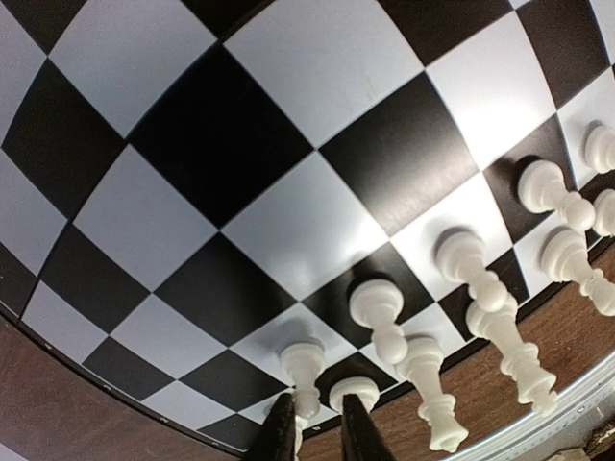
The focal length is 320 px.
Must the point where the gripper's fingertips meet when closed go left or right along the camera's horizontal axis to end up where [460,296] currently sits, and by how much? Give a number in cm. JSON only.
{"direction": "right", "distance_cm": 4.7}

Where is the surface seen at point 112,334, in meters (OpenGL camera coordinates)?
(-0.072, -0.034, -0.096)

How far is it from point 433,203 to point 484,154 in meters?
0.019

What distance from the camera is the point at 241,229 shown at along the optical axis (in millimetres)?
80

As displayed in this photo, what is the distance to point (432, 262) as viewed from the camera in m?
0.091

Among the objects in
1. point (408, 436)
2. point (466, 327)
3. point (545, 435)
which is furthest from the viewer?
point (545, 435)

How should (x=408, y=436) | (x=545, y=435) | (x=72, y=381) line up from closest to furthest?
(x=72, y=381)
(x=408, y=436)
(x=545, y=435)

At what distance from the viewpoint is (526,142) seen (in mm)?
74

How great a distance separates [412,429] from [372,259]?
162mm

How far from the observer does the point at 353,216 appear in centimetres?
8.1

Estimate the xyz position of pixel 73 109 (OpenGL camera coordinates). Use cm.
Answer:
(-5.9, 3.1, -5.9)

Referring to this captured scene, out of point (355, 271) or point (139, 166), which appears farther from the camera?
point (355, 271)

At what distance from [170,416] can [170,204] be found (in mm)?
108

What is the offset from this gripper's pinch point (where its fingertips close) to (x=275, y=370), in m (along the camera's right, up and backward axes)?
(-0.016, 0.006, -0.016)

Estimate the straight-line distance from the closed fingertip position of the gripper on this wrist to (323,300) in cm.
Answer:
3.5

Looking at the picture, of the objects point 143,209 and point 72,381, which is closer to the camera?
point 143,209

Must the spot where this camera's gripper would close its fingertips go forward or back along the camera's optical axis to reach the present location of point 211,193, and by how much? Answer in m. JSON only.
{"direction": "back", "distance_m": 0.019}

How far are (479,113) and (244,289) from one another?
0.079 m

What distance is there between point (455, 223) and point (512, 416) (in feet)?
0.745

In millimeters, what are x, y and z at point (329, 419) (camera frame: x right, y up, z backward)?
(6, -82, -132)

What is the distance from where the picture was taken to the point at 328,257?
0.285 ft

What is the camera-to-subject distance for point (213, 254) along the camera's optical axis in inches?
3.26

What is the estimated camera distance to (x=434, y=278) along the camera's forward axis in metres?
0.094

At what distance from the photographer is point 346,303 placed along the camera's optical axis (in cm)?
9.6

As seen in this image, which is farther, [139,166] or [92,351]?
[92,351]

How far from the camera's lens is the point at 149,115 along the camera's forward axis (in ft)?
0.207

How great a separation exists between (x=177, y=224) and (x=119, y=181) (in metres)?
0.019
